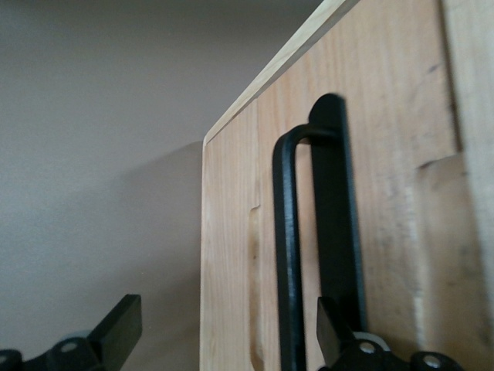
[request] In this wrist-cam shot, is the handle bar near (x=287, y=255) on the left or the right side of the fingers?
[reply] right
